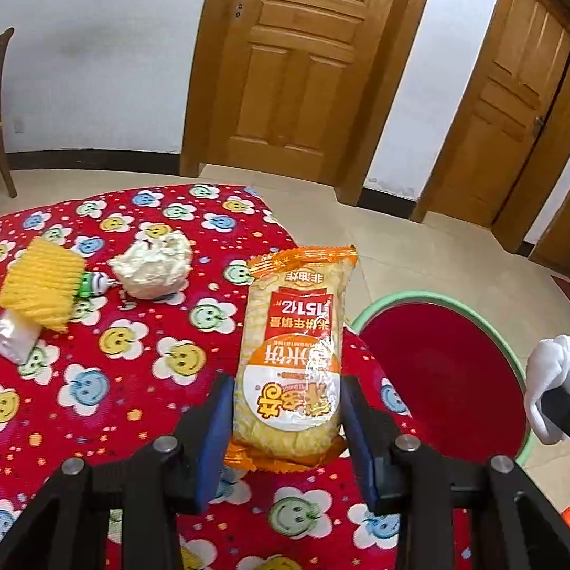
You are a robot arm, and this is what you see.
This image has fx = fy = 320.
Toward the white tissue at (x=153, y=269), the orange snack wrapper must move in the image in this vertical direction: up.
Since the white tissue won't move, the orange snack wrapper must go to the left in the image to meet it.
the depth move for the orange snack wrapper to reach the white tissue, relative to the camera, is farther
